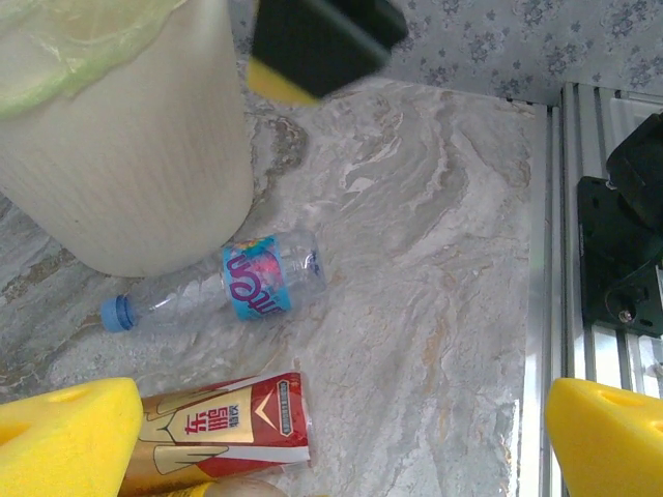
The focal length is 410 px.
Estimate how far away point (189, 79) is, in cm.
28.7
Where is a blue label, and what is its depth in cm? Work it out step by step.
Position in the image: (254, 274)
Edges: (247, 241), (263, 316)
Size in pixels = √((263 − 247)² + (316 − 241)²) = 77 px
True size ≈ 6.8 cm
Distance from the camera = focal length × true size ÷ size in pixels = 410 × 6.8 ÷ 77 = 36.2 cm
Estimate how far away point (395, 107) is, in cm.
58.5
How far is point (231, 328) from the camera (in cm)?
38.7
